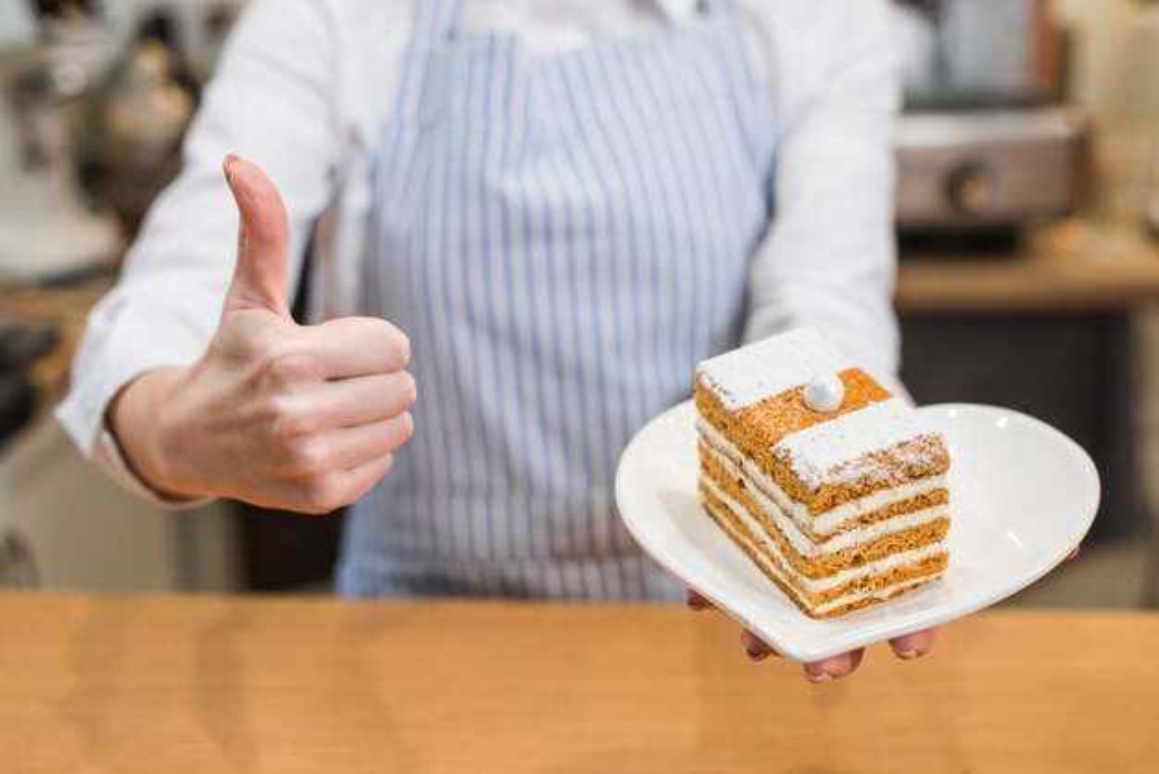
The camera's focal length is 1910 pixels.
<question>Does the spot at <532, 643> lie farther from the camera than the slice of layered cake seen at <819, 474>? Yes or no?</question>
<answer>yes</answer>
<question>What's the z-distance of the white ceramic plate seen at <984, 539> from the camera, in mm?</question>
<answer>Roughly 711 millimeters.</answer>
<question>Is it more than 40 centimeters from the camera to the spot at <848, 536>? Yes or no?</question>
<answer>yes</answer>
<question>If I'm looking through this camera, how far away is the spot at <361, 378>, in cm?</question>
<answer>Estimated at 68.0 centimeters.</answer>
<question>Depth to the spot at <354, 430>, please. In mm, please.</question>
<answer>Approximately 688 millimeters.</answer>
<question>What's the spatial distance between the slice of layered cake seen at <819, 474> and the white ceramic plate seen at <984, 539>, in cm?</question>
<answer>It comes to 8.4 centimeters.</answer>
